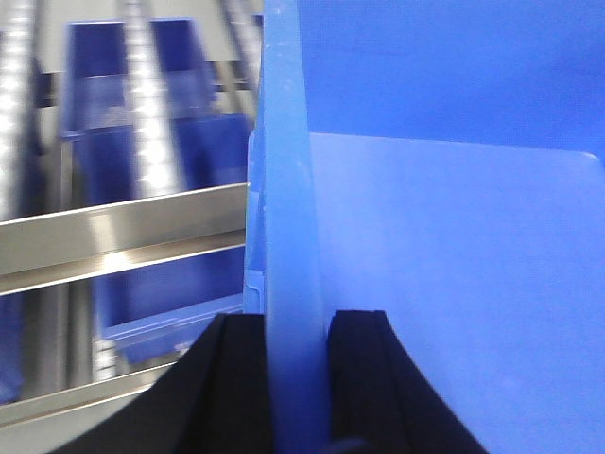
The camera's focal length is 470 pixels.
- Say the depth of the rail near x=113, y=227.
A) 799 millimeters
B) 427 millimeters
- B) 427 millimeters
- Distance, the bin near x=453, y=285 to the rail near x=113, y=227?
A) 171 millimeters
B) 99 millimeters
C) 57 millimeters
D) 295 millimeters
- D) 295 millimeters
- How much farther into the scene does pixel x=119, y=334 lie than pixel x=547, y=338?
A) 275 millimeters
B) 404 millimeters
C) 187 millimeters
- B) 404 millimeters
- camera distance: pixel x=420, y=103 less than pixel x=338, y=408?
A) Yes
B) No
- B) No
- Find the depth of the bin near x=453, y=285.
A) 318 millimeters
B) 207 millimeters
- A) 318 millimeters
- Tell which is farther away: pixel x=268, y=327 or pixel x=160, y=145.
A) pixel x=160, y=145
B) pixel x=268, y=327
- A) pixel x=160, y=145
